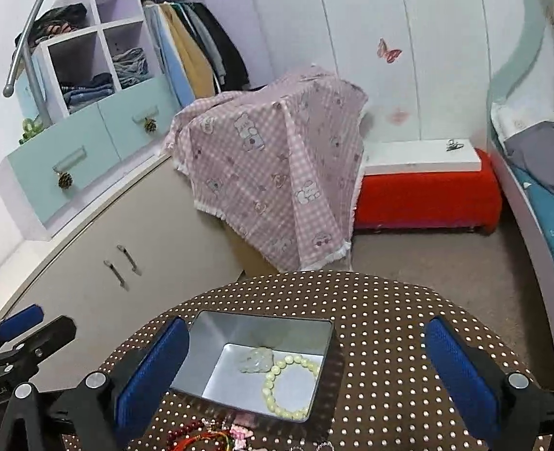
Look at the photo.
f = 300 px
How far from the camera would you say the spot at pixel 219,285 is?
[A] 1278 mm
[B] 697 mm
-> A
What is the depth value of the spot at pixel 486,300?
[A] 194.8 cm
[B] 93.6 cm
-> B
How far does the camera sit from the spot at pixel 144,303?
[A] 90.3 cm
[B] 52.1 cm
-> A
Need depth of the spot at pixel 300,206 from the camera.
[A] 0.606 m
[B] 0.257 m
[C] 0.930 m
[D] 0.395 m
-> C
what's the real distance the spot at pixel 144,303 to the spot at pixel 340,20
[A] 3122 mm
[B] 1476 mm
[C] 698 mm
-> B
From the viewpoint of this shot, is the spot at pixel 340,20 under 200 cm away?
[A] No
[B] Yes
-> B
